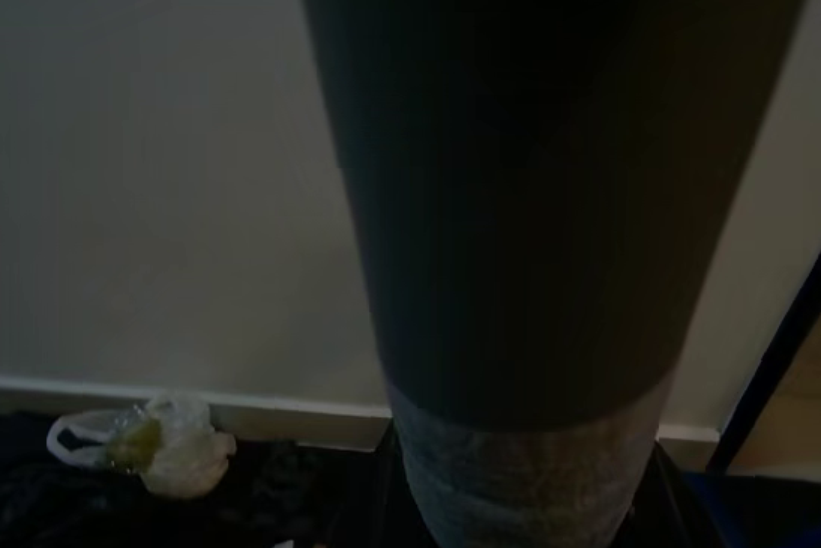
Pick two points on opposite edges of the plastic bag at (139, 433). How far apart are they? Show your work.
Actual size ≈ 21.1 cm
Opposite edges: (81, 413), (227, 464)
Size in the image = sqrt((227 - 81)^2 + (464 - 413)^2) = 155 px
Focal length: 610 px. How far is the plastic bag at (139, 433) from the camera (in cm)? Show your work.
Distance from the camera = focal length * actual size / size in the image = 610 * 21.1 / 155 = 83.0 cm
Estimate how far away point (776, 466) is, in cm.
87.7
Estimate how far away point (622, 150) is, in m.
0.041
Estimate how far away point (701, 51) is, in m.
0.038
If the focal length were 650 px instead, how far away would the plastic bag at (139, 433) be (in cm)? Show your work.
Distance from the camera = focal length * actual size / size in the image = 650 * 21.1 / 155 = 88.5 cm
